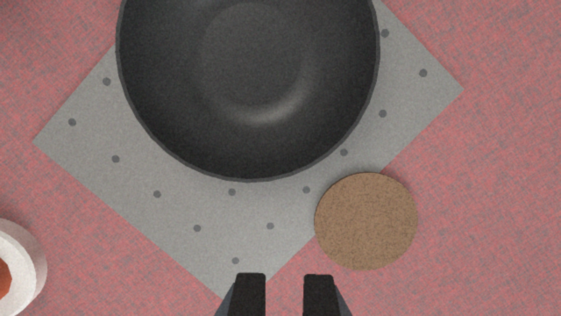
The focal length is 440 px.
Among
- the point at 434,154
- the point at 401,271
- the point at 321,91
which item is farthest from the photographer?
the point at 401,271

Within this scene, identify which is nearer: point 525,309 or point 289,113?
point 289,113

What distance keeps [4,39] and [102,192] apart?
144mm

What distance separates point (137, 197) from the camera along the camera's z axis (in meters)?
0.38

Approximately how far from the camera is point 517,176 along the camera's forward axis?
38.0 cm

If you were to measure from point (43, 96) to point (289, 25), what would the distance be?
210mm

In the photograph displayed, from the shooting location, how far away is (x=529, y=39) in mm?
354

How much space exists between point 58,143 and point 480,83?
1.164ft

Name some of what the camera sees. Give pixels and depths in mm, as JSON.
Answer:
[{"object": "bowl", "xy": [248, 80], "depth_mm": 352}, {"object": "coaster", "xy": [365, 220], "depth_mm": 381}]

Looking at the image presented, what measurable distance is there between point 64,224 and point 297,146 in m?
0.22

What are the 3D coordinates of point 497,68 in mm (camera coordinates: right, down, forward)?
(178, -74, 359)

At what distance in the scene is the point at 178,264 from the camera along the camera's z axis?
39.4 centimetres

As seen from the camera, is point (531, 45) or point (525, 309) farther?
point (525, 309)

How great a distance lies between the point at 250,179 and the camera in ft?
1.08

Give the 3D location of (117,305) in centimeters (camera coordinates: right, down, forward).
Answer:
(-15.1, 13.5, 40.3)

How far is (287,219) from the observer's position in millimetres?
384

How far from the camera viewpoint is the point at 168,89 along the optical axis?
1.115 ft

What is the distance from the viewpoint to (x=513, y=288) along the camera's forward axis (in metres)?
0.41
